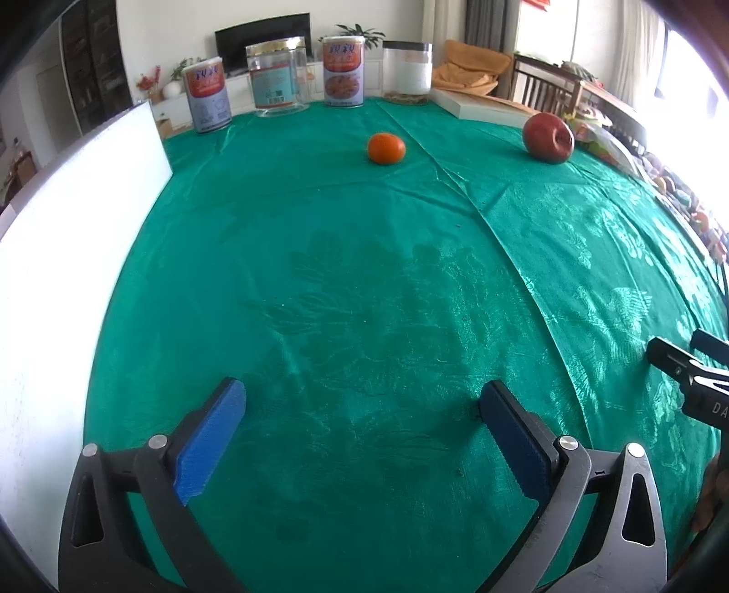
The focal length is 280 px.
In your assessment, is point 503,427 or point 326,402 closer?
point 503,427

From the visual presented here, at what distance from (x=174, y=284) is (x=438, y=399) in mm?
163

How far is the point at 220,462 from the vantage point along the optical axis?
0.306ft

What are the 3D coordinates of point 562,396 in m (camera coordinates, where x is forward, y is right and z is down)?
(0.107, 0.099, 0.046)

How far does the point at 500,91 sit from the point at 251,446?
8.813 ft

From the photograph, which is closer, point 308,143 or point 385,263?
point 385,263

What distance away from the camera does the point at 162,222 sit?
191mm

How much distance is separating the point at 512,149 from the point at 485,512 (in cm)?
37.0

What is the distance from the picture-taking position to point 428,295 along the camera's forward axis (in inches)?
5.66

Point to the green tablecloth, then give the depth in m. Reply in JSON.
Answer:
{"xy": [364, 296], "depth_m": 0.144}

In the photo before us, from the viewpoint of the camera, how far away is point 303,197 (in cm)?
19.8

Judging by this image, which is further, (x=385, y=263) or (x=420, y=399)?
(x=385, y=263)

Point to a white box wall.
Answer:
(54, 255)

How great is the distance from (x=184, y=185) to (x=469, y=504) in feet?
1.078

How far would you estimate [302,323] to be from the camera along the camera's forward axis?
0.134 meters

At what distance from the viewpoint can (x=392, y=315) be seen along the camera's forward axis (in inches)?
5.38

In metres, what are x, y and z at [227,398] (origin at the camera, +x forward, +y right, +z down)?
(0.095, -0.051, 0.037)

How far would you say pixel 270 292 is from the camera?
14.5 centimetres

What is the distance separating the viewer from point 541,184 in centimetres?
22.7
